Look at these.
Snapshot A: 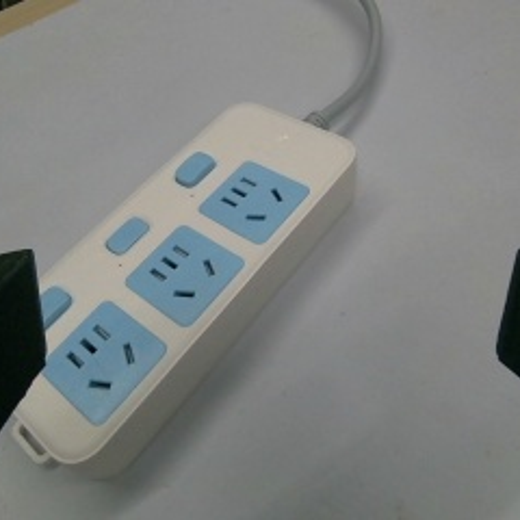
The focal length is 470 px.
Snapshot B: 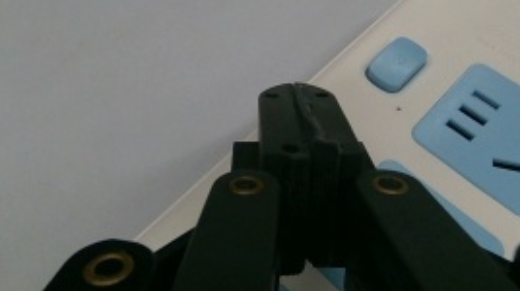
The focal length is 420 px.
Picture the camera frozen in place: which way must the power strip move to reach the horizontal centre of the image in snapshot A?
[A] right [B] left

A

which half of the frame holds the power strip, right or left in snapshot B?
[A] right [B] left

A

